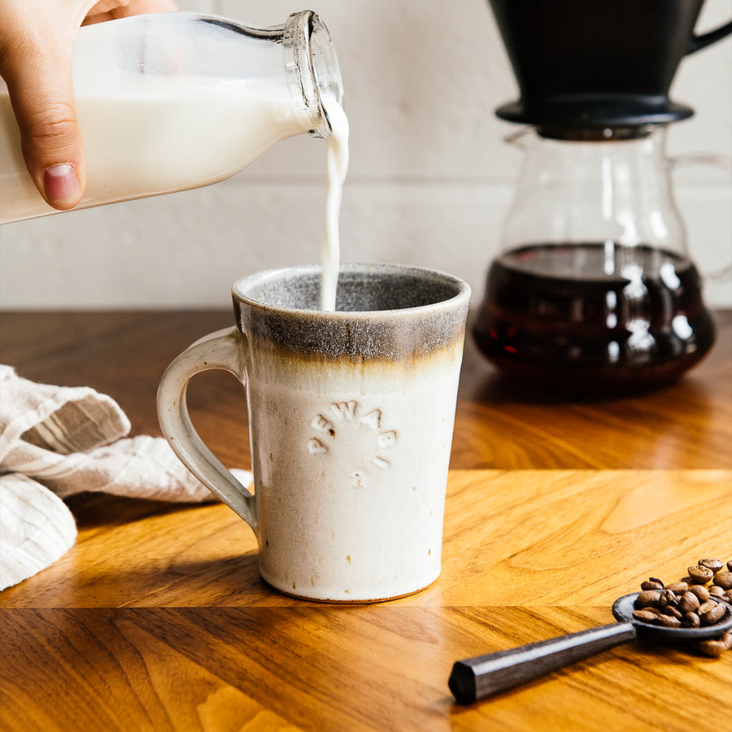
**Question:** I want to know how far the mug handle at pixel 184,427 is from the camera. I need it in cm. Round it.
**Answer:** About 57 centimeters.

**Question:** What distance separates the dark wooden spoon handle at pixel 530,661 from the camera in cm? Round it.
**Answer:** About 50 centimeters.

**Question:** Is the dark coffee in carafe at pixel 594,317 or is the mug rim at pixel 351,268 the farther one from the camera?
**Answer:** The dark coffee in carafe.

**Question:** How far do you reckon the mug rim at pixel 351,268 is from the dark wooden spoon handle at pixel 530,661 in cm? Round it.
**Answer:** About 18 centimeters.

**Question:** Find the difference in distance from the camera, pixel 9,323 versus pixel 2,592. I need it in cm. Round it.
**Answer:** About 40 centimeters.

